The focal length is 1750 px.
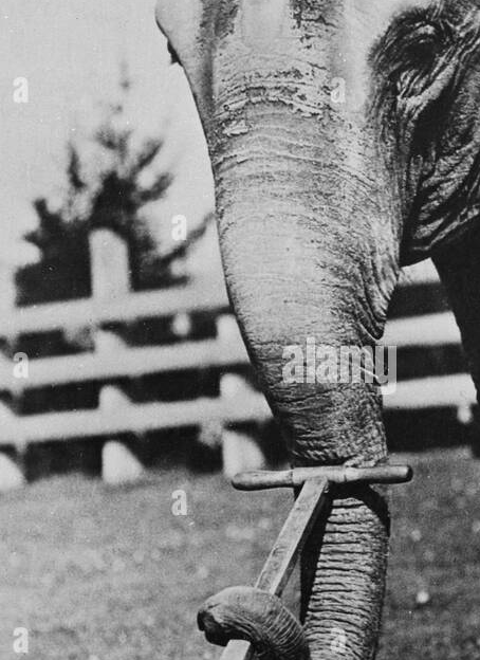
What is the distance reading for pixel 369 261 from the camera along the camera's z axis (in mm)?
4405

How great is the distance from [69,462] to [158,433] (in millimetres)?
572

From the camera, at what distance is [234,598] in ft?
12.1

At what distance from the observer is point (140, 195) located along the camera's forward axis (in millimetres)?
10248

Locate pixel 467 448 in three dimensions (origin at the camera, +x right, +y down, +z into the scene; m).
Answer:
(1.39, 0.72, 10.63)

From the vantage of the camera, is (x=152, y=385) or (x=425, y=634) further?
(x=152, y=385)

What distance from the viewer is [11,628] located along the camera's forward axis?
24.1ft

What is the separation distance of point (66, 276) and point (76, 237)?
0.40 m

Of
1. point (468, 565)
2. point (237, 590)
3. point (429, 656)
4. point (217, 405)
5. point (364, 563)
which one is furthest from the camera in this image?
point (217, 405)

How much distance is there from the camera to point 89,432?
10.2 metres

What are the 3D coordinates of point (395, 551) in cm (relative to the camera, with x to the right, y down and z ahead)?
(77, 109, 858)

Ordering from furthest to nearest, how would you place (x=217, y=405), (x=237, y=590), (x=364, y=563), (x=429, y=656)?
(x=217, y=405) → (x=429, y=656) → (x=364, y=563) → (x=237, y=590)

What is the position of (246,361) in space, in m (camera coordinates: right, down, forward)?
(0.04, 0.19, 10.71)

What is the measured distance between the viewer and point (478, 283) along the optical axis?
5406mm

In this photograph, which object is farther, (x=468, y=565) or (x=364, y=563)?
(x=468, y=565)

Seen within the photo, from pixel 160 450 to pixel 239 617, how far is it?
6753 millimetres

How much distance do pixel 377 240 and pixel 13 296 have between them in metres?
6.03

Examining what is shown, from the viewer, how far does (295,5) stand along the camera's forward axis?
4352 mm

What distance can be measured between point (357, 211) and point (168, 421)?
19.5 feet

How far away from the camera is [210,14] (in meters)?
4.48

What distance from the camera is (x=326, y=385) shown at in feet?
14.0

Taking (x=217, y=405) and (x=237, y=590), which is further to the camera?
(x=217, y=405)

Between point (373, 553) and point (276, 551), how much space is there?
0.46 m
